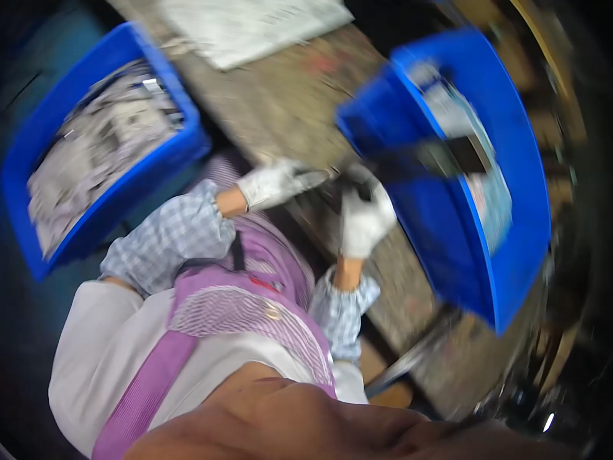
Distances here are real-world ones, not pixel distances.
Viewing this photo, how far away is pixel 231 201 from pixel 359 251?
17.5cm

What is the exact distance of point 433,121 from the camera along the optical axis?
215mm

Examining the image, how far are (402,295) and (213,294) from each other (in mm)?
405

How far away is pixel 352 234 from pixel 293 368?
17.6cm

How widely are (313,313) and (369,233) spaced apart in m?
0.181

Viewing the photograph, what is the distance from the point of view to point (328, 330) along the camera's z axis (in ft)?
1.255

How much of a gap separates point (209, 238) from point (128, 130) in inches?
13.52

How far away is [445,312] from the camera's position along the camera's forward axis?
0.532 m

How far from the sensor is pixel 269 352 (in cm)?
24.2

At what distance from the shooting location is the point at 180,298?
0.760ft

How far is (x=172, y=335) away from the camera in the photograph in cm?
18.4

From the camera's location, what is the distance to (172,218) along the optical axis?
278mm

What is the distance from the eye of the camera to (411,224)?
0.436m

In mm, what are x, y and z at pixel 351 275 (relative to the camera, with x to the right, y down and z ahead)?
(63, 64, 326)

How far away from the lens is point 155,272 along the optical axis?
27.4 cm

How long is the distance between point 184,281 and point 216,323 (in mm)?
82

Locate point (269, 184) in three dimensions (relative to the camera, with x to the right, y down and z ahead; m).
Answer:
(-0.047, -0.058, 0.293)

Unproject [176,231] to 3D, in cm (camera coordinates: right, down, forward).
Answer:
(-17.0, 0.1, 27.9)
